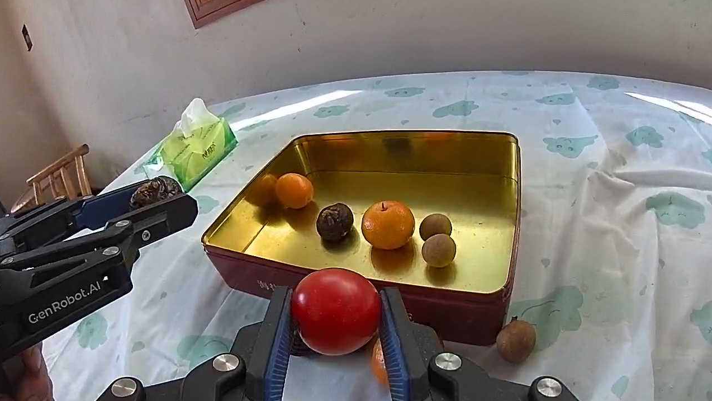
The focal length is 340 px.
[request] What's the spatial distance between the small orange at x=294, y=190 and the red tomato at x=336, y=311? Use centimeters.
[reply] 24.2
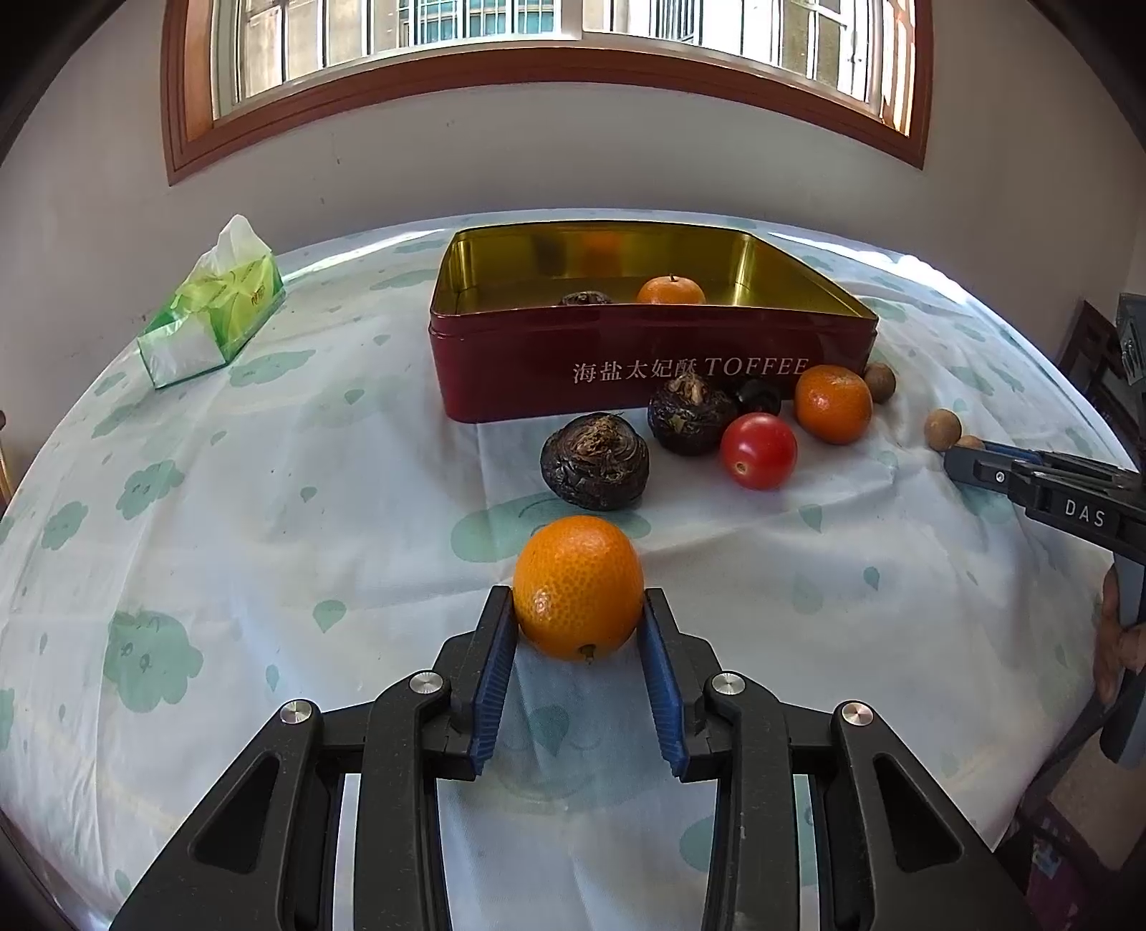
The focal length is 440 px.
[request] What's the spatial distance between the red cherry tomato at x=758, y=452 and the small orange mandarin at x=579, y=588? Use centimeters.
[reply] 9.0
